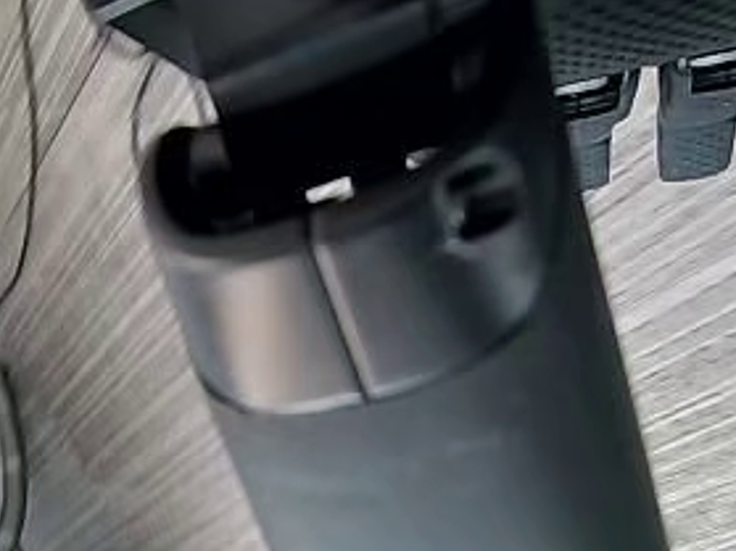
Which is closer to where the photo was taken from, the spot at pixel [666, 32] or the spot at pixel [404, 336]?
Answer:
spot at pixel [404, 336]
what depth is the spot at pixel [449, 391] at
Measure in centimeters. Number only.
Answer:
4.8
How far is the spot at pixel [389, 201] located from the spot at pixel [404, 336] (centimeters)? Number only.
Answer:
0.8
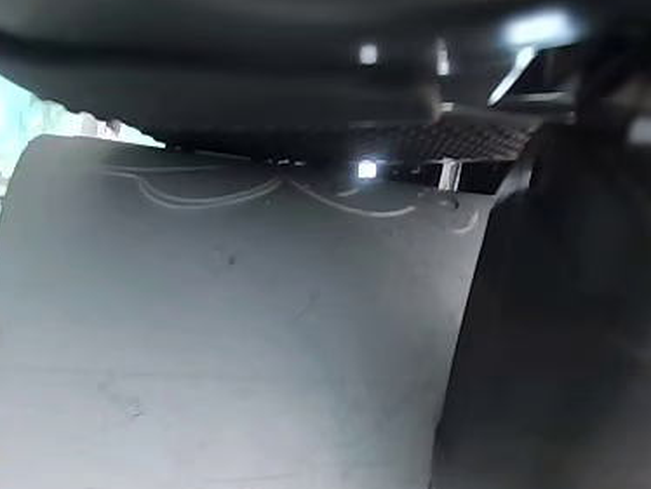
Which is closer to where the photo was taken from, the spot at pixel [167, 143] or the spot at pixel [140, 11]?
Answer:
spot at pixel [140, 11]
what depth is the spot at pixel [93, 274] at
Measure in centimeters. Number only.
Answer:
6.7
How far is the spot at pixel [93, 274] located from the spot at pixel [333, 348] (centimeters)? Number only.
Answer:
3.2
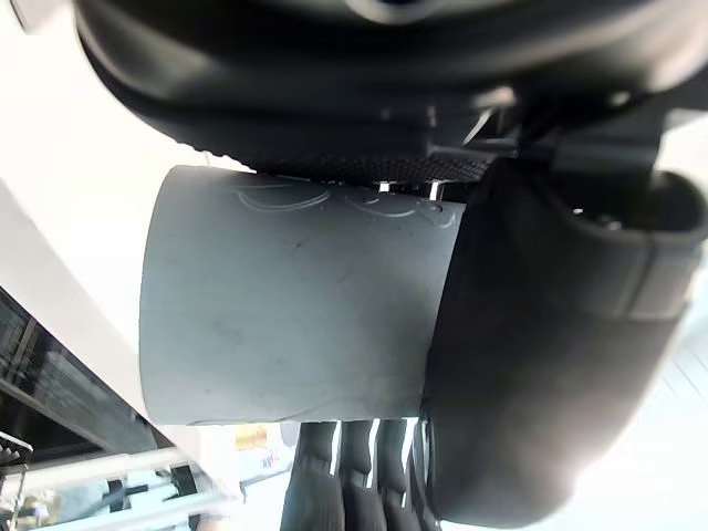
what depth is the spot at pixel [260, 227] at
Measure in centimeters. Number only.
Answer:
7.0
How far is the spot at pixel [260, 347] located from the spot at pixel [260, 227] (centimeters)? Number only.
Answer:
2.5
